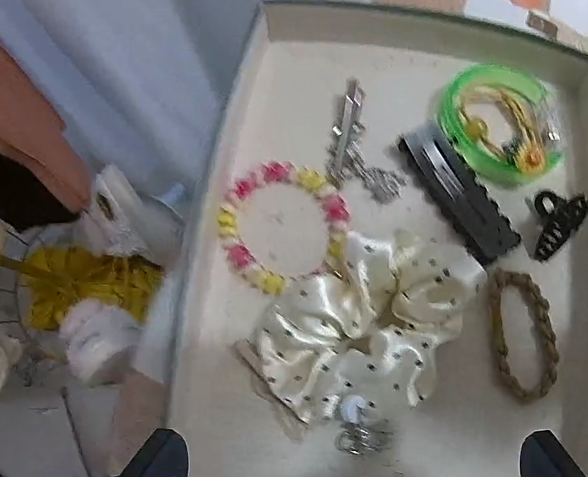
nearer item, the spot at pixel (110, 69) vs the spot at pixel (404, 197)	The spot at pixel (404, 197)
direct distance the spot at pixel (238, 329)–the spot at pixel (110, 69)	43.5cm
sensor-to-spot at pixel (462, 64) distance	24.7cm
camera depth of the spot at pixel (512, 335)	19.4cm
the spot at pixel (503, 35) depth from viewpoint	22.2cm
